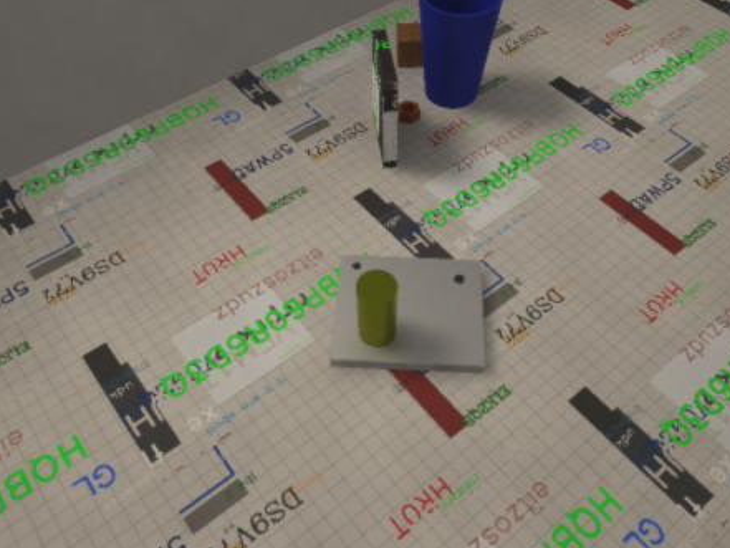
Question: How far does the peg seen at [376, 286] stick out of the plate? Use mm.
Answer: 54mm

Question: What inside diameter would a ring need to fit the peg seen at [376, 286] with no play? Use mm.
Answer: 27mm

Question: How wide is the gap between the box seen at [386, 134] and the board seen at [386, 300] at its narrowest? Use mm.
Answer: 101mm

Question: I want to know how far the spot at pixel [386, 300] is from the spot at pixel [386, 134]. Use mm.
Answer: 179mm

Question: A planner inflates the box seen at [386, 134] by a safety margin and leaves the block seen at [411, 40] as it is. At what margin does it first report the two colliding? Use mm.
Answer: 69mm

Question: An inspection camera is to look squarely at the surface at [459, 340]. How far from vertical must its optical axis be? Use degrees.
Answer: 0°

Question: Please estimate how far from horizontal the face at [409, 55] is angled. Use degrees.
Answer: 90°

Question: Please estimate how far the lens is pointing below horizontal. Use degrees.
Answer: 54°

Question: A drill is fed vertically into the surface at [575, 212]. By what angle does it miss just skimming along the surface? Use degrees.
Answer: 90°

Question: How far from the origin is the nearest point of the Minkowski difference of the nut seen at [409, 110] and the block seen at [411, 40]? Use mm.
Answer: 59mm

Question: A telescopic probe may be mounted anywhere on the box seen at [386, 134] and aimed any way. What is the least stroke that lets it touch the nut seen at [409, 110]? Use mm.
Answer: 10mm

